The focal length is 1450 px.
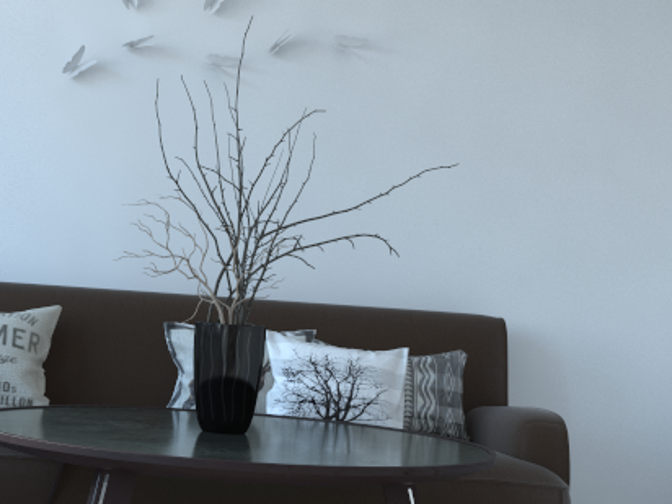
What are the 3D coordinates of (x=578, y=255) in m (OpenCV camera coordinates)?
(0.84, 0.01, 5.17)

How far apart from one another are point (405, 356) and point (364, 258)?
22.8 inches

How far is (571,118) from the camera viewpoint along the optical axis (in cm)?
518

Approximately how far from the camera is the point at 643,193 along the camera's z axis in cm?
523

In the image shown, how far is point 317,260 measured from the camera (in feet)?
16.3

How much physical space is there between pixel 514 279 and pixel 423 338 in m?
0.51

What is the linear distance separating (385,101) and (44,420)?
1.96 metres

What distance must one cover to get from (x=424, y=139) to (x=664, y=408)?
4.19ft

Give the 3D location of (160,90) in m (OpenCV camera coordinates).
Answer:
(-0.59, -0.55, 4.86)

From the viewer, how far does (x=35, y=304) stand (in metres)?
4.51

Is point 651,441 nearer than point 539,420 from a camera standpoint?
No

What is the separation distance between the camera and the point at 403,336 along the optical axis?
476cm

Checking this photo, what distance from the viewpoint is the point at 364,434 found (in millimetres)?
3828

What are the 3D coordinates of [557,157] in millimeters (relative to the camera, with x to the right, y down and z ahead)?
(771, -333, 5162)

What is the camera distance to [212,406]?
3526mm

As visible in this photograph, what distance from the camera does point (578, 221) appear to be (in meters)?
5.18

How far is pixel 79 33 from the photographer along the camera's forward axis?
480 centimetres

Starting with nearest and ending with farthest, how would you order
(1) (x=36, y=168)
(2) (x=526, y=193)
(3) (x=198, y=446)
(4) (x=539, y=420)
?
(3) (x=198, y=446) → (4) (x=539, y=420) → (1) (x=36, y=168) → (2) (x=526, y=193)

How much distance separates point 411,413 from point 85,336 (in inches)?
41.2

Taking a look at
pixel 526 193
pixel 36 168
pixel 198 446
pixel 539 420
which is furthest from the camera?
pixel 526 193

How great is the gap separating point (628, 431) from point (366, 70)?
157 cm

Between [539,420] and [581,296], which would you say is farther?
[581,296]
